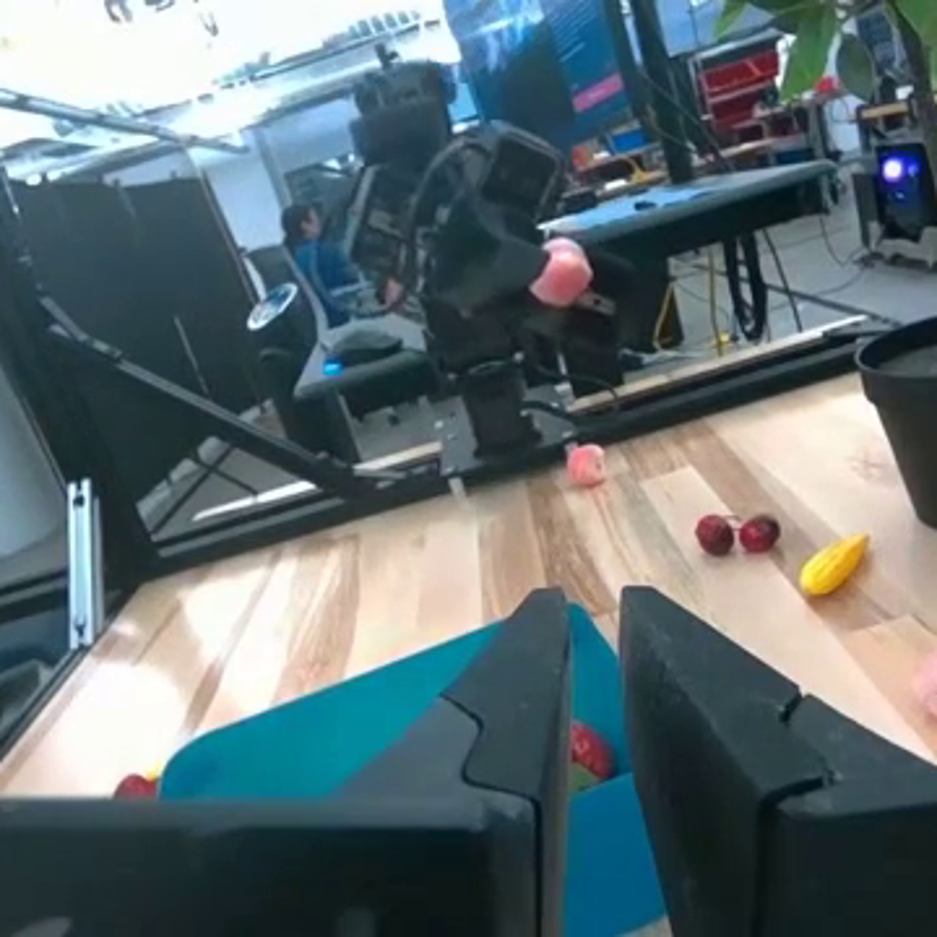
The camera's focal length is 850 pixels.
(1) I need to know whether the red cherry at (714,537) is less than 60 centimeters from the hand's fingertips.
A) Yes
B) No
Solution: A) Yes
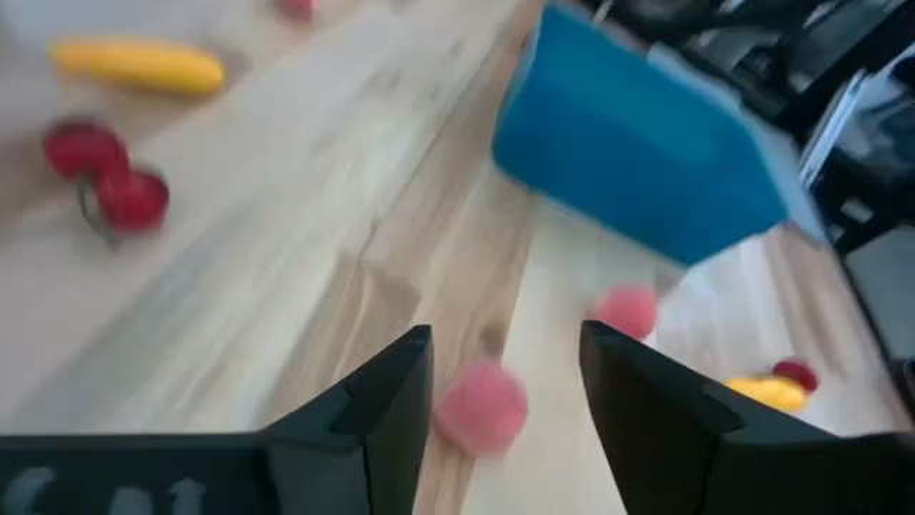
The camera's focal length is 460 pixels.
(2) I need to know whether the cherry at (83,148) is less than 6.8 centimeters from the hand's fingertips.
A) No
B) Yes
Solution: A) No
